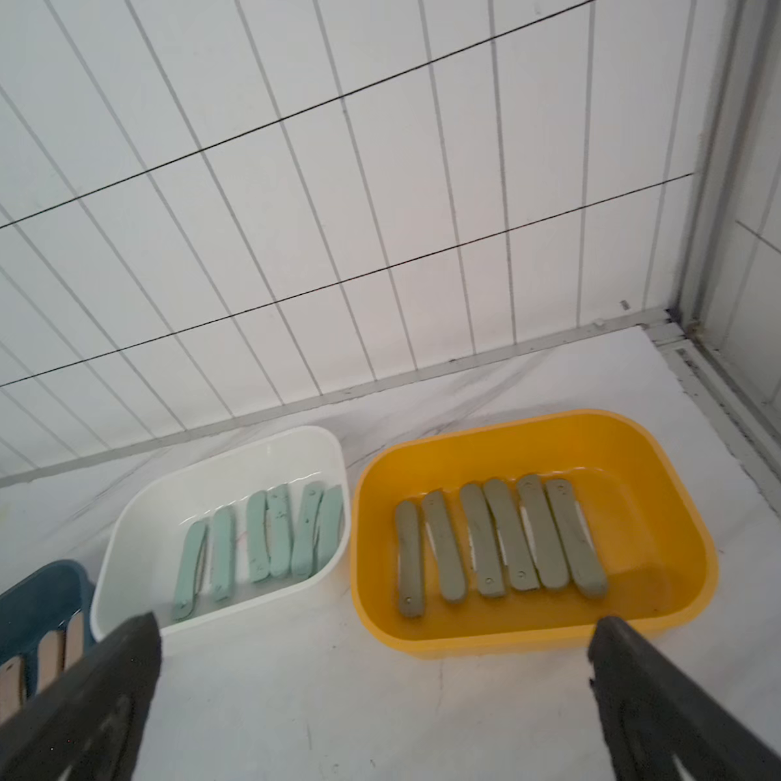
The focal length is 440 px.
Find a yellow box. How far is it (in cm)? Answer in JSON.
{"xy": [593, 448], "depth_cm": 38.3}
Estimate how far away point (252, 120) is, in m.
0.398
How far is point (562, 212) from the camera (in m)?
0.459
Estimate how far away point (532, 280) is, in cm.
50.6
